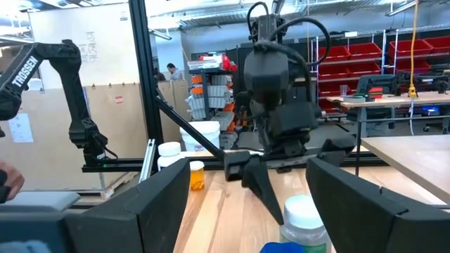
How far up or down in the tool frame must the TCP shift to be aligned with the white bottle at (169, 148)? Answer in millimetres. down 175 millimetres
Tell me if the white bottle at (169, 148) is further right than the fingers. no
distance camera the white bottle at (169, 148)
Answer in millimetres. 527 millimetres
